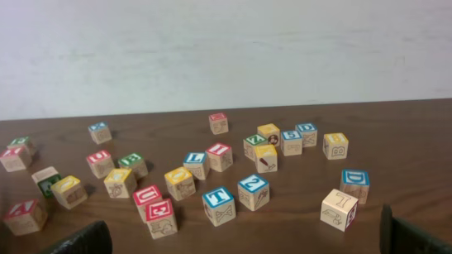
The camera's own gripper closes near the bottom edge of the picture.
Query: Should the hand be moved left or right to match up with the green-faced cube at column 254, row 141? Answer in a sentence.
Result: To bring the tool in line with the green-faced cube at column 254, row 141, nudge it right.
Query: How far do the arm's fingertips sit from the pale yellow-faced wooden cube at column 120, row 180? Answer in a sentence.
Result: The pale yellow-faced wooden cube at column 120, row 180 lies roughly 319 millimeters from the fingertips.
Query: Distance between end-effector fingertips and the blue-numbered wooden cube at column 217, row 198? Answer in a sentence.
Result: The gap from the gripper tips to the blue-numbered wooden cube at column 217, row 198 is around 227 millimeters.
Query: How much further along its pointing direction must the tool tip go to reach the level of the green-faced cube at column 254, row 141? Answer in a sentence.
Result: Ignoring sideways offset, the green-faced cube at column 254, row 141 is ahead of the fingertips along the tool axis by 322 millimeters.
